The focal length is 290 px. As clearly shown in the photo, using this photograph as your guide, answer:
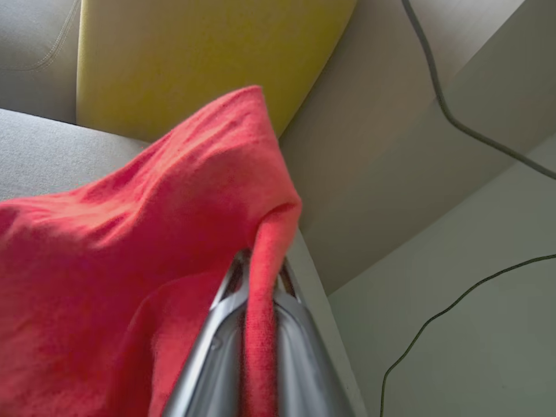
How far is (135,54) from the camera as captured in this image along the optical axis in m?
0.33

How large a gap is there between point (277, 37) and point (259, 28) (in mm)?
26

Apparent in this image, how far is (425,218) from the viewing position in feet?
1.66

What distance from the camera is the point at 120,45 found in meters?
0.32

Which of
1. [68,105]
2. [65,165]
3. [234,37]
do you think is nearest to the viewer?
[65,165]

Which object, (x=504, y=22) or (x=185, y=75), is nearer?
(x=504, y=22)

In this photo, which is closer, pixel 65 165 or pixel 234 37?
pixel 65 165

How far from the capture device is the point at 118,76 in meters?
0.34

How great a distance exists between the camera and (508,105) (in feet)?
1.15

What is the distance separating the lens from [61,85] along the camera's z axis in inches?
15.71

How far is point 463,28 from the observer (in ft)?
0.92

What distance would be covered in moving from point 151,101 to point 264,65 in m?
0.16

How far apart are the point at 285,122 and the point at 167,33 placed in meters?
0.22

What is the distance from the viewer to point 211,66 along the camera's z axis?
0.36 m

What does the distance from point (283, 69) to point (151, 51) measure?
0.17m

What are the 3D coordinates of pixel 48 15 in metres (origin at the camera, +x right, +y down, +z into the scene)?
(-0.381, -0.324, 0.434)

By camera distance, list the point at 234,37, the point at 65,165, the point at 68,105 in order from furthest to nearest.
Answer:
the point at 68,105
the point at 234,37
the point at 65,165

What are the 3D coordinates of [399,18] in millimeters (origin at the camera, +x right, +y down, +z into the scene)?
(134, -210, 324)

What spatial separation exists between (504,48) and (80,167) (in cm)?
42.0

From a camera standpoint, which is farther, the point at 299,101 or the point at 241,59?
the point at 299,101

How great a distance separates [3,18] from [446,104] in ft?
1.95

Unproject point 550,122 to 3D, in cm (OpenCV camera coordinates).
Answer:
(36.5, -11.5, 40.1)

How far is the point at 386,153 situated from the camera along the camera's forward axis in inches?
13.49
